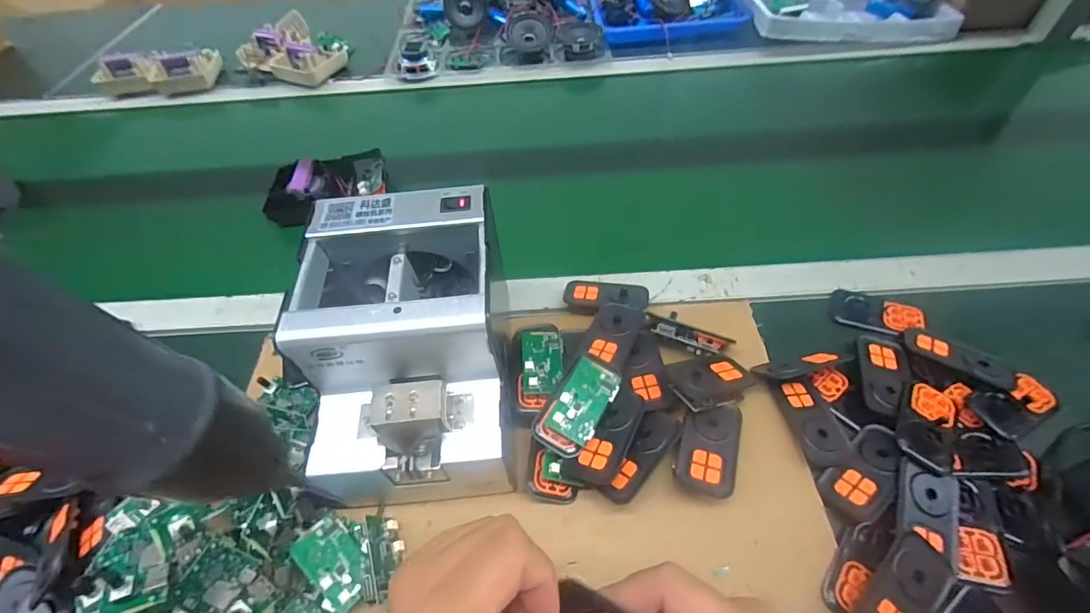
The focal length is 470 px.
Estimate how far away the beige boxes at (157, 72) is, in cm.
76.5
